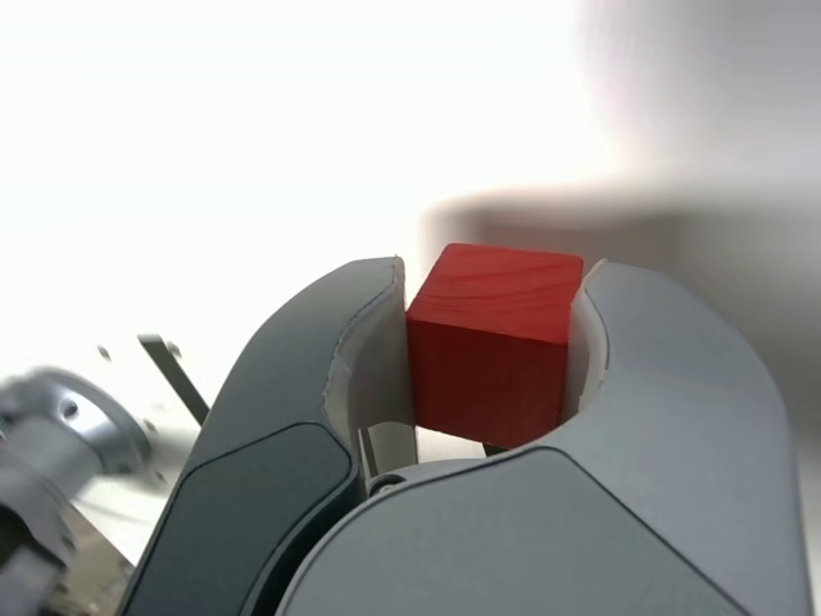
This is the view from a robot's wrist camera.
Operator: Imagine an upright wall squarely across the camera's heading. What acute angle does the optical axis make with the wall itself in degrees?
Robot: 41
